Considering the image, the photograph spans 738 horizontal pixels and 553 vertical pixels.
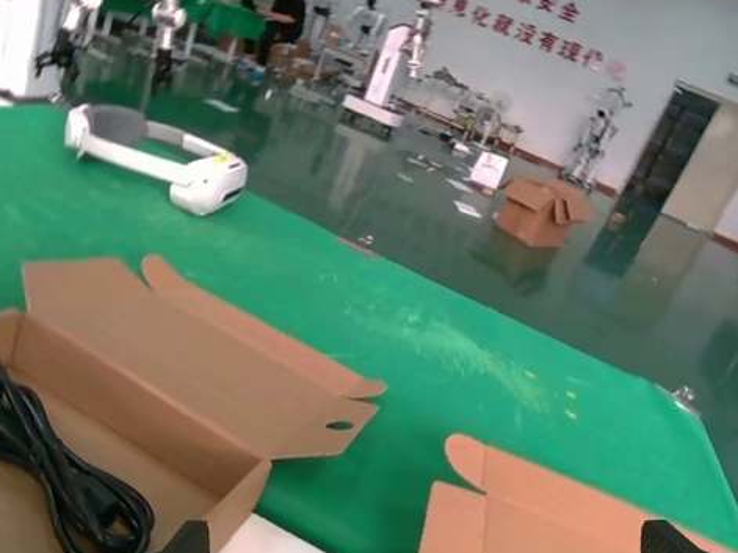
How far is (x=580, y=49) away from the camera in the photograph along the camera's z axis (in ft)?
19.426

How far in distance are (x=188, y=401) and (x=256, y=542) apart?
12.4 cm

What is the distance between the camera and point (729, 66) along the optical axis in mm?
5591

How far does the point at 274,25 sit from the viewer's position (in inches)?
249.27

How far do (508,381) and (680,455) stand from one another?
23.3 cm

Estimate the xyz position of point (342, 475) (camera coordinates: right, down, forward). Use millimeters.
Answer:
(-22, 165, 507)

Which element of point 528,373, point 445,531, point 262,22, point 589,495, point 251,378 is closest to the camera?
point 445,531

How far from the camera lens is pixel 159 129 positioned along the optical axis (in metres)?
1.010

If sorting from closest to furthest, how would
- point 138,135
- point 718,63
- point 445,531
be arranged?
point 445,531
point 138,135
point 718,63

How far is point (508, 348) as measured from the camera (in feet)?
2.763

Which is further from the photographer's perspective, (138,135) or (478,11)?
(478,11)

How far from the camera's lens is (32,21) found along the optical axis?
232.0 cm

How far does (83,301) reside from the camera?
0.552 meters

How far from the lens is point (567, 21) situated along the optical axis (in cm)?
590.6

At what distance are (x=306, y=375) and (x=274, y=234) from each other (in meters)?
0.351

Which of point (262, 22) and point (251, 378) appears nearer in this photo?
point (251, 378)

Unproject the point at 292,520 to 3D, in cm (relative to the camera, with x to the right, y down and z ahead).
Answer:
(-5.7, 18.1, 45.3)

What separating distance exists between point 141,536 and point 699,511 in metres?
0.566

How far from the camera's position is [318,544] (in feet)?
1.466

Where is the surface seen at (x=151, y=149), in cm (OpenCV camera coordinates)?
(-34.4, -20.0, 98.5)

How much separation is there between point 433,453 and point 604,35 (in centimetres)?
622.3

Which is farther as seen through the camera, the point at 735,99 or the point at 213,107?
the point at 735,99

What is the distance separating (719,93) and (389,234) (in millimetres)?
4123
